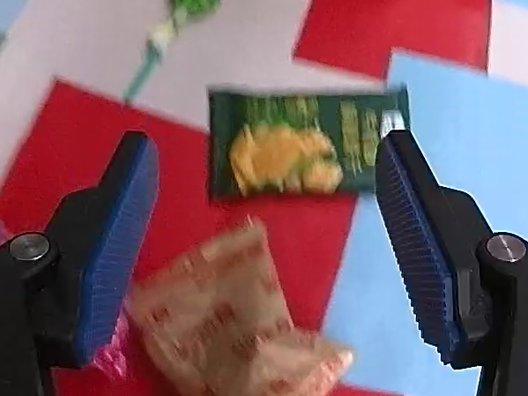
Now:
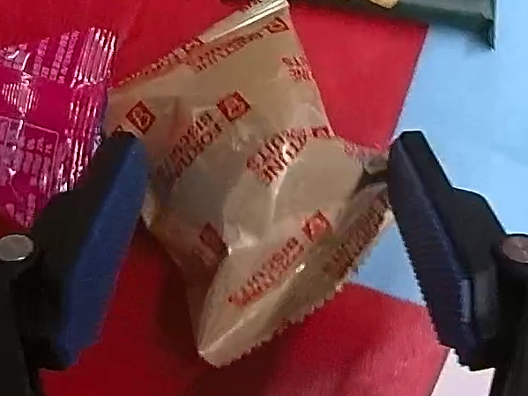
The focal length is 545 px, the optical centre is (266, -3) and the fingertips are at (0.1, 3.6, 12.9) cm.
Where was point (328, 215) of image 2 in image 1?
[288, 381]
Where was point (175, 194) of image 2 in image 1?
[184, 367]
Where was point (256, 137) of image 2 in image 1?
[238, 332]
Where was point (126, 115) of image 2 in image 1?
[150, 312]
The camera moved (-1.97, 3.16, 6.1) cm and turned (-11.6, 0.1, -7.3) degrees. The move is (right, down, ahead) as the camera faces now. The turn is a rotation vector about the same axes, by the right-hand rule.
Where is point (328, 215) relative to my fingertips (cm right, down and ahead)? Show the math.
Same point in image 1: (288, 381)
Lens distortion: too large to triangulate
Depth by eye ≈ 10.9 cm
Right of the camera ≈ 1.3 cm
Down from the camera ≈ 4.6 cm
From the fingertips = (right, down, depth) - fingertips = (1.3, 4.6, 10.9) - (0.1, 3.6, 12.9) = (1.2, 1.0, -2.0) cm
Between the fingers? yes
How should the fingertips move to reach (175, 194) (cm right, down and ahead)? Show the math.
Same point in image 1: (184, 367)
Lens distortion: too large to triangulate
Depth by eye ≈ 11.4 cm
Right of the camera ≈ -2.0 cm
Down from the camera ≈ 4.4 cm
From the fingertips = (right, down, depth) - fingertips = (-2.0, 4.4, 11.4) - (0.1, 3.6, 12.9) = (-2.1, 0.8, -1.5) cm
Between the fingers? maybe
